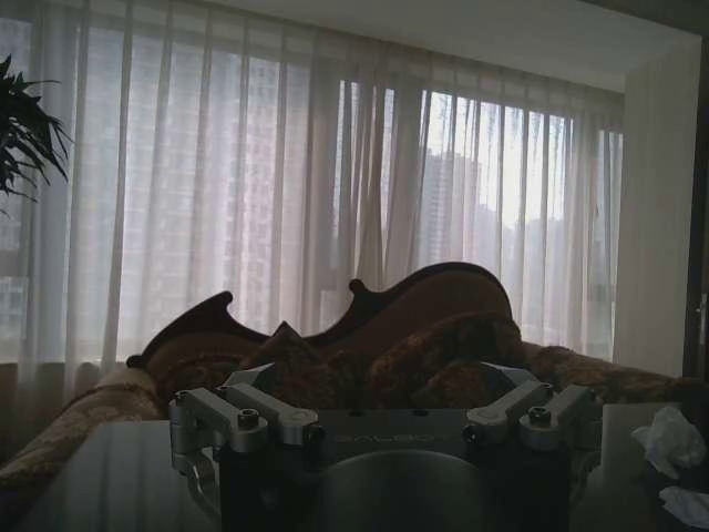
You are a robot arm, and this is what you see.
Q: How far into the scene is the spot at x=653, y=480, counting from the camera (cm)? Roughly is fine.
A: 46
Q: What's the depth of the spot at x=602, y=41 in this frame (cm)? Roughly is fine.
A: 215
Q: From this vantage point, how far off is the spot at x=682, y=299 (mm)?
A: 2082
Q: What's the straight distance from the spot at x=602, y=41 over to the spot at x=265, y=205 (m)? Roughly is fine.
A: 1.90
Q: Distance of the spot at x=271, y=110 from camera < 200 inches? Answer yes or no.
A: yes
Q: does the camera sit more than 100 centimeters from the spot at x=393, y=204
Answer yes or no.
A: yes
